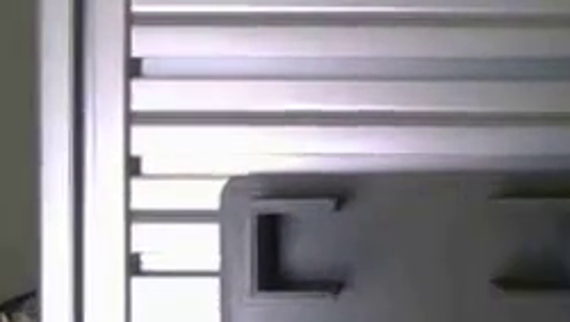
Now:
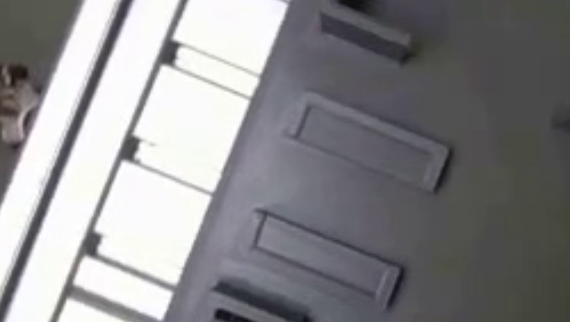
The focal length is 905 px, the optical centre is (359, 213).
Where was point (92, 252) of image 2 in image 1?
out of view
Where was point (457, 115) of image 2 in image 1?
[404, 319]
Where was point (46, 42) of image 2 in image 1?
[24, 240]
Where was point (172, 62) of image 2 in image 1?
out of view
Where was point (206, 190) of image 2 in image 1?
out of view
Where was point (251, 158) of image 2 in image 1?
out of view
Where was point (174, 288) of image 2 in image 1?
out of view
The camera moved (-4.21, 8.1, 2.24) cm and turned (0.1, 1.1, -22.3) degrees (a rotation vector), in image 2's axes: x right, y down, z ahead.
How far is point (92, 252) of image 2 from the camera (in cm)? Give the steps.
In image 1: out of view, so can't triangulate
Estimated depth ~ 34.7 cm
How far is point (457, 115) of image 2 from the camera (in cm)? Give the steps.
In image 1: (404, 319)
Lens distortion: small
Corrected for the turn = (404, 319) rotated by (-0.1, -1.1, 22.3) degrees = (343, 326)
Disparity in y = 326 - 115 = 211 px
Pixels from centre = 326 - 213 = 113 px
Depth = (focal length * move down - pixels from centre * move ahead) / disparity = (905 * 8.1 - 113 * 2.24) / 211 = (7330.5 - 253.12) / 211 = 7077.38 / 211 = 33.5 cm
